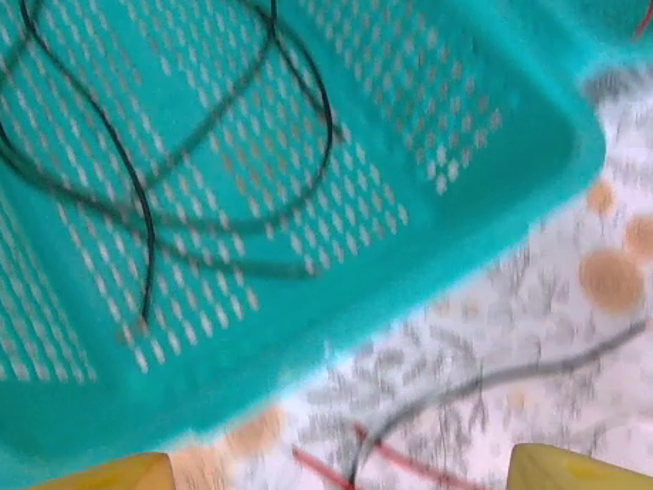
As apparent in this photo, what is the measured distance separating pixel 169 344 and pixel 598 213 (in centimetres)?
26.3

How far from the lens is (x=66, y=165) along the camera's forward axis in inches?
11.93

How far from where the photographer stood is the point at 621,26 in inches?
15.40

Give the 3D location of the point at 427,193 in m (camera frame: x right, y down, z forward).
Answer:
(0.058, -0.029, 0.317)

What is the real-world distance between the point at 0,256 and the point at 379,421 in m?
0.200

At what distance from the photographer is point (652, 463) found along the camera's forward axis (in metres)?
0.285

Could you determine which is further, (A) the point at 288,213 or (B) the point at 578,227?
(B) the point at 578,227

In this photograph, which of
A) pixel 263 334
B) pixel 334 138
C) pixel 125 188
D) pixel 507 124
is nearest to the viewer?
pixel 507 124

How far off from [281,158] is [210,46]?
0.287 ft

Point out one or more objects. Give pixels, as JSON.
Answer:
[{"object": "black cable", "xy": [496, 379]}]

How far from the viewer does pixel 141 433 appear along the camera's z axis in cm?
16.4

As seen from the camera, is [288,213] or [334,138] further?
[334,138]

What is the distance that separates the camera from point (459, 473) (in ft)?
0.890

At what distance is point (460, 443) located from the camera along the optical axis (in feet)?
0.909

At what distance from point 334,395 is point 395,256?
0.273 feet

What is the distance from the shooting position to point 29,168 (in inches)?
11.69

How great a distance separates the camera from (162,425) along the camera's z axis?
0.545ft

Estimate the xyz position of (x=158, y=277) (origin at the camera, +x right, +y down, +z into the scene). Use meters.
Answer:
(-0.087, 0.017, 0.287)
